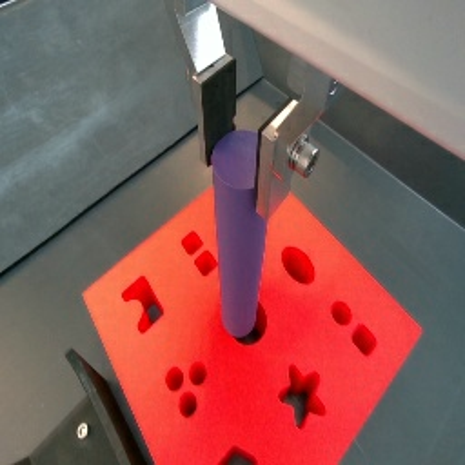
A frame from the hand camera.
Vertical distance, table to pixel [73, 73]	8.8cm
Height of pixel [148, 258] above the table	4.9cm
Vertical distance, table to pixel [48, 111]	7.5cm
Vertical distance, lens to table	30.0cm
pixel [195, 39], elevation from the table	23.6cm
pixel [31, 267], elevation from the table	0.0cm
